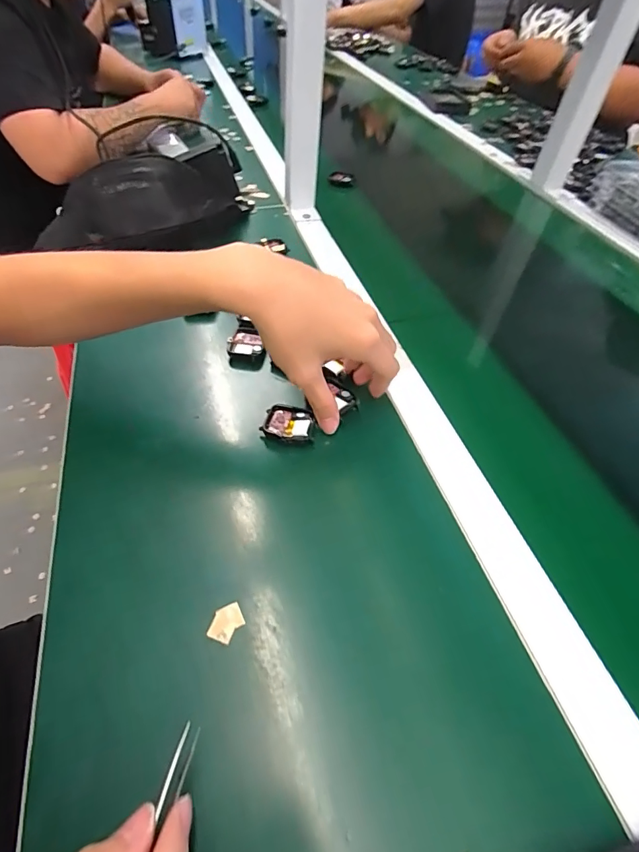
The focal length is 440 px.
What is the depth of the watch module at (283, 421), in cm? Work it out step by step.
Opposite edges: (260, 426), (314, 426)
True span ~ 4.8 cm
Span in the image = 314 - 260 = 54 px
Distance from the camera = focal length * true span / span in the image = 440 * 4.8 / 54 = 39.1 cm
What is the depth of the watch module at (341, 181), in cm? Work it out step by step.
Opposite edges: (327, 178), (355, 181)
True span ~ 4.9 cm
Span in the image = sqrt((355 - 327)**2 + (181 - 178)**2) = 28 px
Distance from the camera = focal length * true span / span in the image = 440 * 4.9 / 28 = 77.0 cm
